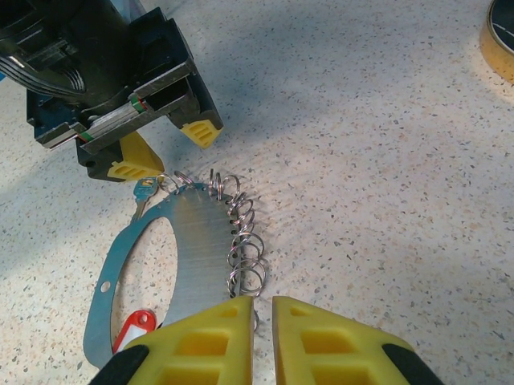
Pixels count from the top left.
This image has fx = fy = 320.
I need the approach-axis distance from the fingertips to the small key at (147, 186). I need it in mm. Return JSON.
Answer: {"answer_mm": 195}
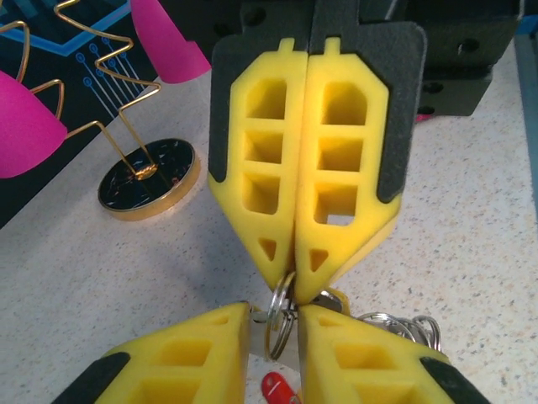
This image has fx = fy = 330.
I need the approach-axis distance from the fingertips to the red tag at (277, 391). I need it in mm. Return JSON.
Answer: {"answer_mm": 90}
